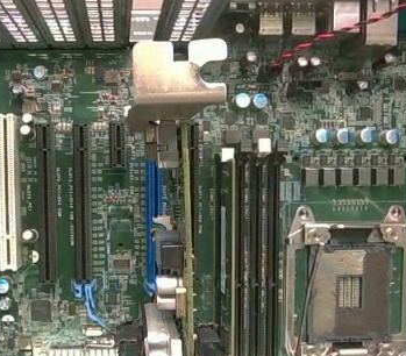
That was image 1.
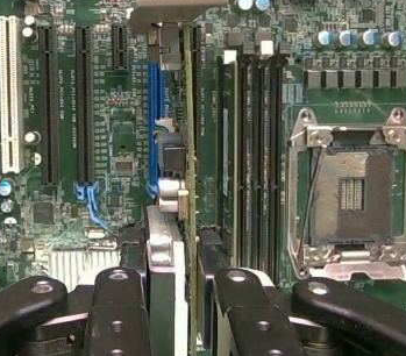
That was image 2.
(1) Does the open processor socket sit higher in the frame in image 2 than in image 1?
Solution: yes
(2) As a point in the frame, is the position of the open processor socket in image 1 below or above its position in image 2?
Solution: below
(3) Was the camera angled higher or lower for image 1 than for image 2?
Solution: higher
